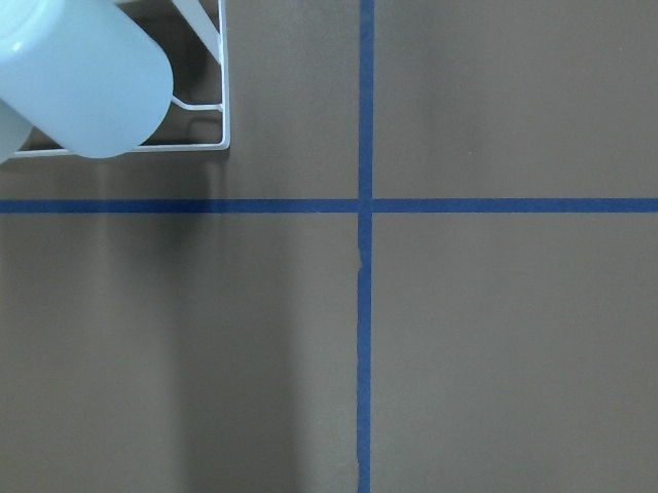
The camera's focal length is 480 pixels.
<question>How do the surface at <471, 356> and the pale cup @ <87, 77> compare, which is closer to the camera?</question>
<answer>the pale cup @ <87, 77></answer>
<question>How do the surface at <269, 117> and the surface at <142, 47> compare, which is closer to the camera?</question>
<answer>the surface at <142, 47></answer>
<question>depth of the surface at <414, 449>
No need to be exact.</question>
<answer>around 336 millimeters</answer>
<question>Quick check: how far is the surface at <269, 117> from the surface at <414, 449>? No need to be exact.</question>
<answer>around 256 millimeters</answer>
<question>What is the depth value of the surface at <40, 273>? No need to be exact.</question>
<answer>around 344 millimeters</answer>
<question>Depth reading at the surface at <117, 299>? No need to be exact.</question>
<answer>around 342 millimeters</answer>
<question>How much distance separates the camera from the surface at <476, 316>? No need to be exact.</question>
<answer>around 332 millimeters</answer>
